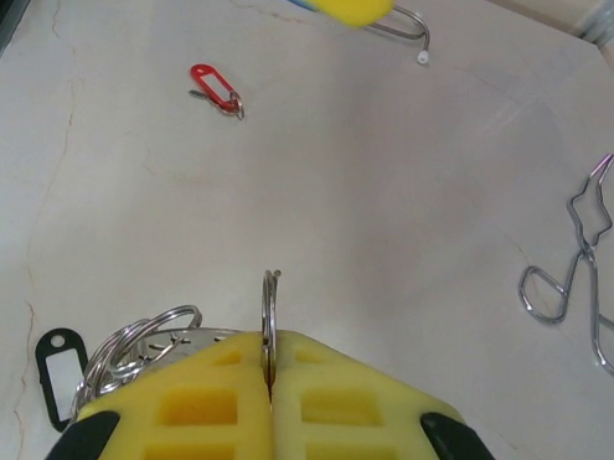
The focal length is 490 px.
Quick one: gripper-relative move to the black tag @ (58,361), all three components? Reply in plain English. About 3.9 inches left, 4.1 inches down and 3.8 inches forward.
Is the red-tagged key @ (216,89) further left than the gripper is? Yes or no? yes
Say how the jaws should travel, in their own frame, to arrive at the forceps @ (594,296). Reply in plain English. Measured from the fingertips in the gripper's own frame, the forceps @ (594,296) lie 10.4 inches right, 7.3 inches down and 9.5 inches forward.
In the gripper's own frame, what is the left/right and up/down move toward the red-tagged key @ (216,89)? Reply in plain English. Aligning the claw with the red-tagged key @ (216,89) in the end effector's frame takes 1.6 inches left and 1.2 inches down.
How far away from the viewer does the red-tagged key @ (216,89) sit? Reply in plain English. I'd say 14.5 inches.
